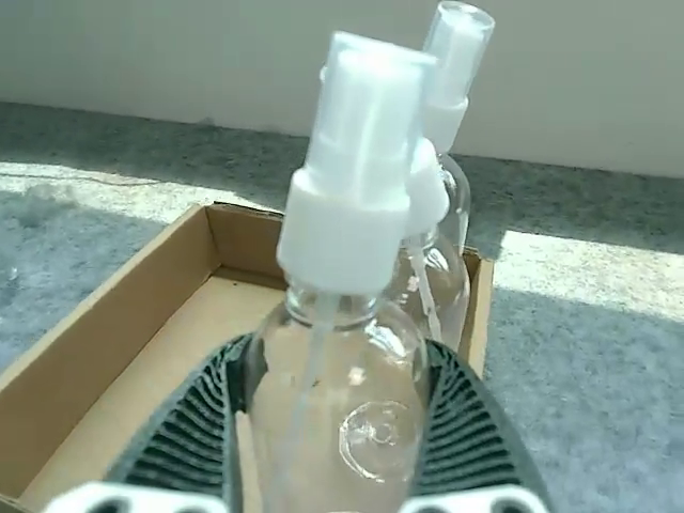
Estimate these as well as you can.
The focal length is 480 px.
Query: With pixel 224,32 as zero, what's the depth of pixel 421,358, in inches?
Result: -11.1 inches.
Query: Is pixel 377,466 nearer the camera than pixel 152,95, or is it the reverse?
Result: Pixel 377,466.
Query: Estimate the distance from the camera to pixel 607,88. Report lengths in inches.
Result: 13.7 inches.
